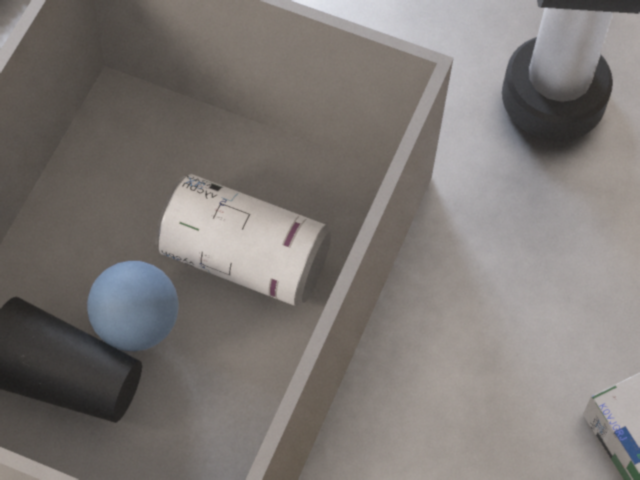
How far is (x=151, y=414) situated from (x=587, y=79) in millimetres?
437

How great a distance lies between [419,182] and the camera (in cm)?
120.6

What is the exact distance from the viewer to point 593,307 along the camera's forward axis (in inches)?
48.29

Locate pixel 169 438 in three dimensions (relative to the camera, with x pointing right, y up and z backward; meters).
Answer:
(-0.111, -0.147, -1.161)

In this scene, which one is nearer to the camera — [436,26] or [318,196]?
[318,196]

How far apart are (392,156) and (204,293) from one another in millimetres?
187

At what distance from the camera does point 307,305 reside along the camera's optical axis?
1.217 m

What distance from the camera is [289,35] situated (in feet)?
3.840

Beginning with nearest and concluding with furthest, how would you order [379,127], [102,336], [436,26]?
[102,336] < [379,127] < [436,26]

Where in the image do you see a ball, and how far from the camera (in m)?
(132, 306), 1.124 m

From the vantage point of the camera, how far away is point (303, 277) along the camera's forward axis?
1166 millimetres

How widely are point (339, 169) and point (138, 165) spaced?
0.163 m

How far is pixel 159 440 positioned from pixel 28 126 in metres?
0.260

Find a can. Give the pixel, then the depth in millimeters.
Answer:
[242,239], 1171 millimeters

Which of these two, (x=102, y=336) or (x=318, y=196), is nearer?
(x=102, y=336)

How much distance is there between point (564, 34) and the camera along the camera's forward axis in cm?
120.0

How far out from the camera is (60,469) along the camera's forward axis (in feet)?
3.764

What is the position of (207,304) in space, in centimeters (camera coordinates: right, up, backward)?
(-8.7, -5.0, -121.4)

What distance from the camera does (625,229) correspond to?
126.1 cm
